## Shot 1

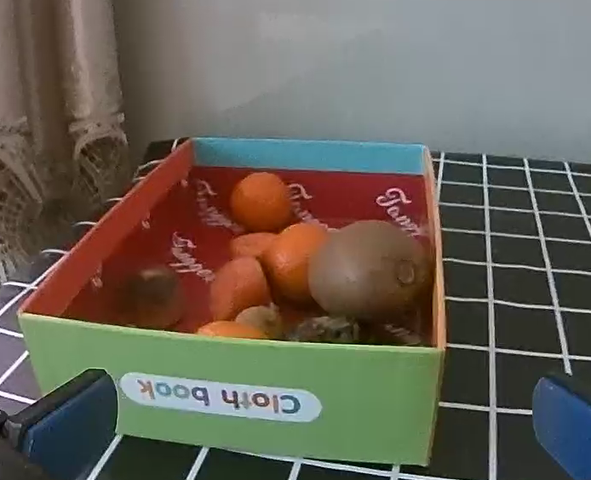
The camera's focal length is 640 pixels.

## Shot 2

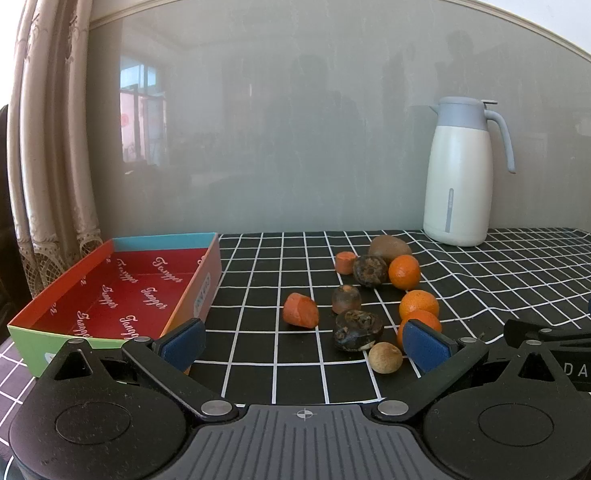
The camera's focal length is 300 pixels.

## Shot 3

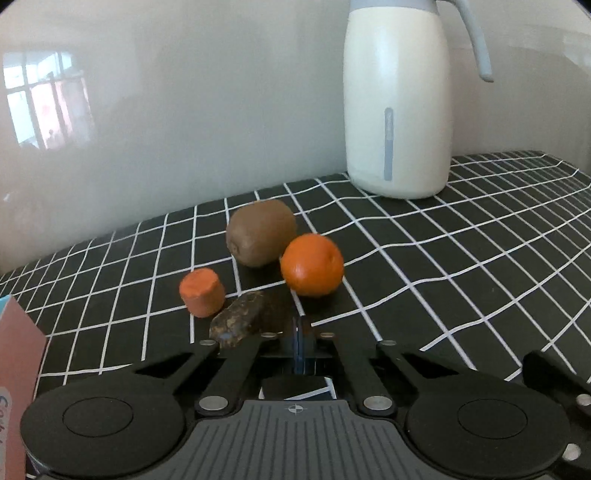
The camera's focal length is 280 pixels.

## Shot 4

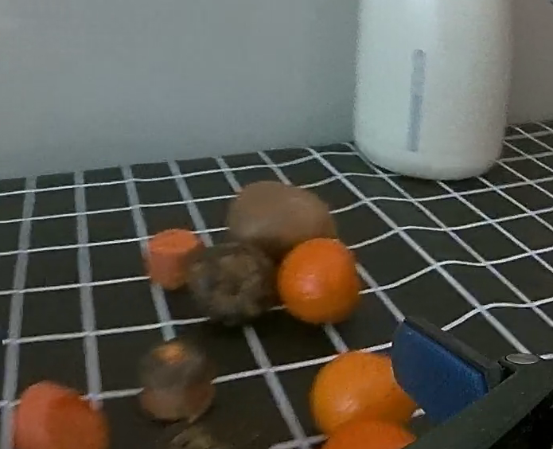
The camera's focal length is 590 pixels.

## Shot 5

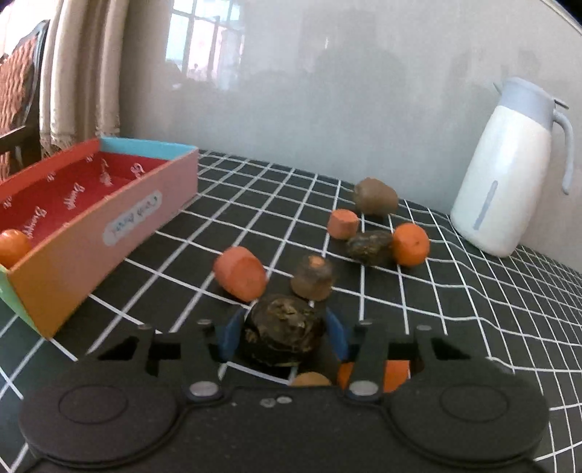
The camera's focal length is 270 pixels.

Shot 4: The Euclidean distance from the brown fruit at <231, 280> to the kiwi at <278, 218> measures 5.1 centimeters.
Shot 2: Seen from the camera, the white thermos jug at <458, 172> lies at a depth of 44.4 centimeters.
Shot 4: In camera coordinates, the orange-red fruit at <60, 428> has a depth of 19.5 centimeters.
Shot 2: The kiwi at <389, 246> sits 38.5 centimeters from the camera.
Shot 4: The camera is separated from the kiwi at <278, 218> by 32.0 centimeters.
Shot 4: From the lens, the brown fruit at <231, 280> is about 28.6 centimeters away.
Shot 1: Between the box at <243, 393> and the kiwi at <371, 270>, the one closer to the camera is the box.
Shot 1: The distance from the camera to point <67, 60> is 62.2 centimeters.
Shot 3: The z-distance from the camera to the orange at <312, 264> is 17.0 centimeters.
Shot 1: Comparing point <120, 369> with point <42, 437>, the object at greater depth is point <120, 369>.
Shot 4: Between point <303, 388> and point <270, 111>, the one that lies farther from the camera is point <270, 111>.
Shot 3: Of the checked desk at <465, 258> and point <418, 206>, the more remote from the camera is point <418, 206>.
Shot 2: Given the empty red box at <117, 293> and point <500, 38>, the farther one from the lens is point <500, 38>.
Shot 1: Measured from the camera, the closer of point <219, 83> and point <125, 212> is point <125, 212>.
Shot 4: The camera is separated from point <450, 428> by 7.9 centimeters.
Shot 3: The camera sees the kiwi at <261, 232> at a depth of 19.9 centimeters.
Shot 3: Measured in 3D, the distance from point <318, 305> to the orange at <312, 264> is 3.5 centimeters.
